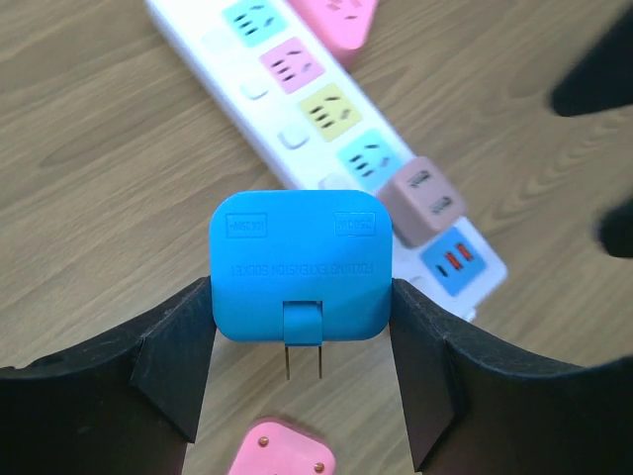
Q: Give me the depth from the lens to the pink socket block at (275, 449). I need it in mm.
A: ~219 millimetres
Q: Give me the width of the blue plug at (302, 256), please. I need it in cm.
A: ~6.3 centimetres
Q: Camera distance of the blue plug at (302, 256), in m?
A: ~0.135 metres
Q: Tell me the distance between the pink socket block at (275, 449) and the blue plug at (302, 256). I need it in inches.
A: ~5.6 inches
